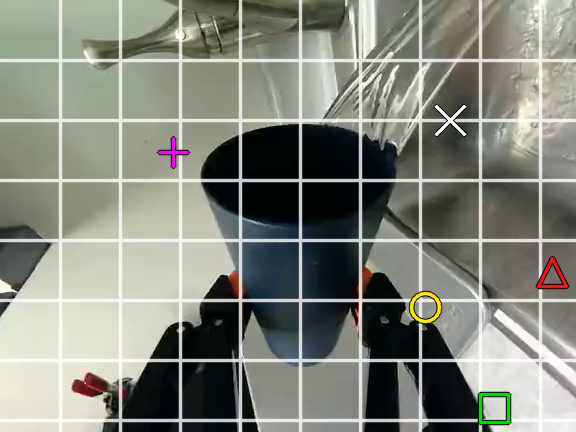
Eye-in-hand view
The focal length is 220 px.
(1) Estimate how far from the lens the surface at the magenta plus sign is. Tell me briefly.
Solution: 38.4 centimeters from the camera.
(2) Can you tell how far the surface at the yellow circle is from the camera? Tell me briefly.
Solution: 33.8 centimeters, roughly.
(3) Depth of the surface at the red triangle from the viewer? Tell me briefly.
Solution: About 20.6 centimeters from the camera.
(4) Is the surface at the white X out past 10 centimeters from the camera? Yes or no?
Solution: Yes
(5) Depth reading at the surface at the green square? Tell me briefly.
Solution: About 27.3 centimeters.
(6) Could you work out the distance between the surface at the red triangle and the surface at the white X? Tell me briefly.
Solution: Looks like 23.2 centimeters.
